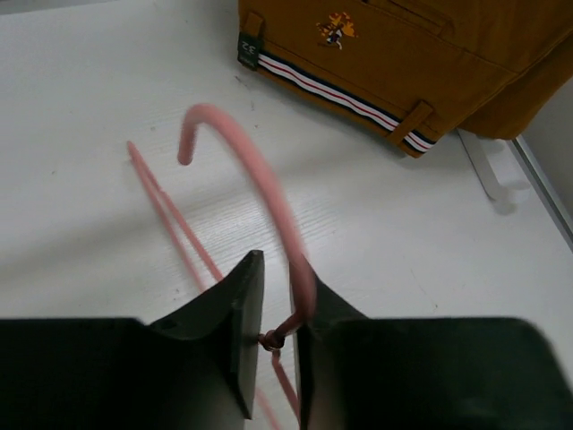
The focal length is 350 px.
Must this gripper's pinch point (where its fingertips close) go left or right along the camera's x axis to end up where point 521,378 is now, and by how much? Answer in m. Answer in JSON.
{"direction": "right", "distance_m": 0.026}

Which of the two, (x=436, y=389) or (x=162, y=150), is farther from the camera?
(x=162, y=150)

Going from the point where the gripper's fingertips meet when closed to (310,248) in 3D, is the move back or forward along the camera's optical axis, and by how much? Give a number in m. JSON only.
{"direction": "forward", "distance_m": 0.157}

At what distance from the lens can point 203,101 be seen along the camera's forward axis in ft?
1.073

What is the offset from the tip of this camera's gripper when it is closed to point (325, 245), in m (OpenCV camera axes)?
(0.038, 0.006, 0.161)

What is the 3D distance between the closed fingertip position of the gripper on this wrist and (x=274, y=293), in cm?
14.6

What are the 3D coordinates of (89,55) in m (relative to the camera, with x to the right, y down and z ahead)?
(-0.183, -0.151, 0.318)

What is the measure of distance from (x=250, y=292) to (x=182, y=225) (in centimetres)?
20.6

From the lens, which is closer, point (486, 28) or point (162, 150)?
point (486, 28)

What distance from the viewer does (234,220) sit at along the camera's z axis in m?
0.300

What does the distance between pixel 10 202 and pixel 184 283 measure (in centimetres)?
14.8

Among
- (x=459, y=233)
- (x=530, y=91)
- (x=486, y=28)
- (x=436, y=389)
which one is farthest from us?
(x=459, y=233)

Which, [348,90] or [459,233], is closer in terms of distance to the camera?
[348,90]

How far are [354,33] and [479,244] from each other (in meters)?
0.230

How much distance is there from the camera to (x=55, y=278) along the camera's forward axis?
0.258 m

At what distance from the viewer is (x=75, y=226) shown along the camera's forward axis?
0.272 metres

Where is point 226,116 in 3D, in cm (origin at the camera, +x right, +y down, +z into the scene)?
(-5.7, -9.5, 32.2)

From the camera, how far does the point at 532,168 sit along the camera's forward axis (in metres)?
0.407

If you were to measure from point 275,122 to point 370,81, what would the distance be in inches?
3.75

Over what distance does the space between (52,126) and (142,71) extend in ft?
0.304

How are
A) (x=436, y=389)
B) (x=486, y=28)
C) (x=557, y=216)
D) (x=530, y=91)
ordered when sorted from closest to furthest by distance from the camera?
1. (x=436, y=389)
2. (x=486, y=28)
3. (x=530, y=91)
4. (x=557, y=216)

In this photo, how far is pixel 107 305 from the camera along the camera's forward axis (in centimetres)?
26.0

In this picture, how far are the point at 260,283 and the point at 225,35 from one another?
12.27 inches

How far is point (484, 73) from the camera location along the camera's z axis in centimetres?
25.3

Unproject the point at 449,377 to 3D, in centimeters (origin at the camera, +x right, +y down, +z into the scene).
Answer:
(1.4, 1.4, 3.0)

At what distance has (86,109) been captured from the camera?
30.1 centimetres

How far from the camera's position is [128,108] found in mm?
310
